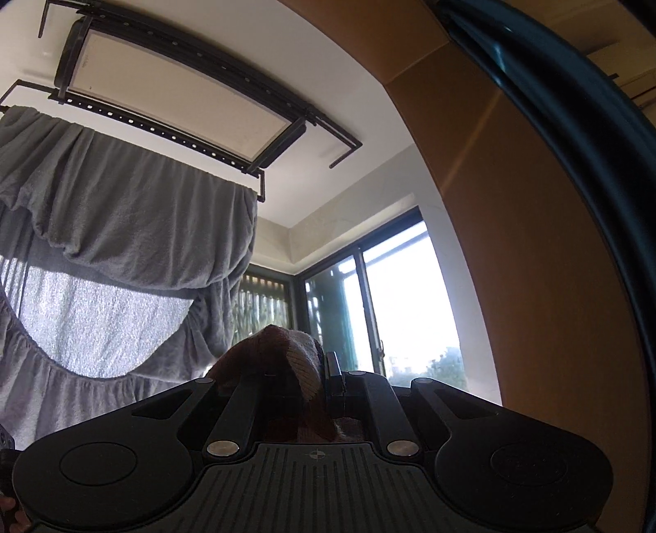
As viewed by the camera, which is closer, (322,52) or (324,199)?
(322,52)

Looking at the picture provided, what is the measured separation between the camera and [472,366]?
105.9 cm

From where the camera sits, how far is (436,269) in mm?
1414

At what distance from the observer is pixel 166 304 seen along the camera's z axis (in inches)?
36.56

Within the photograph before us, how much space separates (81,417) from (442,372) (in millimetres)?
1394

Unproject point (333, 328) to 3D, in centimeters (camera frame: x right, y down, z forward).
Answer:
(12.2, 26.8, 189.2)

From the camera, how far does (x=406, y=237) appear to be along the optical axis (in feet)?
5.211

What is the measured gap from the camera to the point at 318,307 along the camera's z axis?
2.012m

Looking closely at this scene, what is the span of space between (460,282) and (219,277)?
953 mm

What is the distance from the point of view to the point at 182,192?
108.9 centimetres

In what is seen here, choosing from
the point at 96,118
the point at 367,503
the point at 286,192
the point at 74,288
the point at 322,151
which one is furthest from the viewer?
the point at 286,192

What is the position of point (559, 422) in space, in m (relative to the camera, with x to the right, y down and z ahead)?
(0.427, 0.238, 0.361)

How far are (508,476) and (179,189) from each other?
1.251 m

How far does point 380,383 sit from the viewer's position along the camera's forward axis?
8.8cm

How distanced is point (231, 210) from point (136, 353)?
2.223 ft

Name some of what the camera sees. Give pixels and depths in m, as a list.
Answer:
- ceiling drying rack (185,94): 1.043 m
- grey fleece blanket (123,230): 0.859 m

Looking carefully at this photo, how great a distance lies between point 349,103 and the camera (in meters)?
1.227

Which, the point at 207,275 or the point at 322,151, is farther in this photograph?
the point at 322,151
